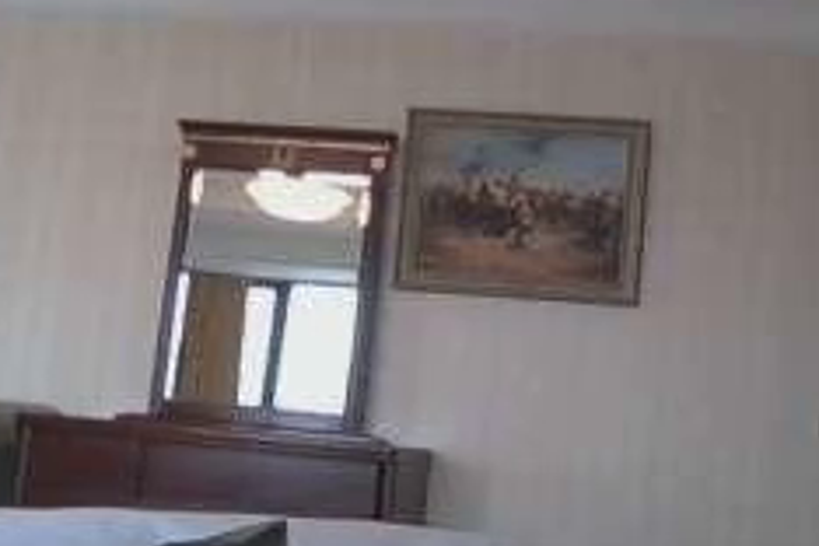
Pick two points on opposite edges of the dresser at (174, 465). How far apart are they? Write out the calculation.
Actual size ≈ 115.3 cm
Edges: (20, 458), (425, 477)
Size in pixels = √((425 − 20)² + (477 − 458)²) = 405 px
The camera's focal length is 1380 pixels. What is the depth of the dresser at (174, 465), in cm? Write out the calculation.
Distance from the camera = focal length × actual size / size in pixels = 1380 × 115.3 / 405 = 392.9 cm
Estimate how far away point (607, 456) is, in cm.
415.2
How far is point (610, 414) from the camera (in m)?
4.17
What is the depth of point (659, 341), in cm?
419.2
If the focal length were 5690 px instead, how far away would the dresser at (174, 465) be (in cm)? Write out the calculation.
Distance from the camera = focal length × actual size / size in pixels = 5690 × 115.3 / 405 = 1619.9 cm
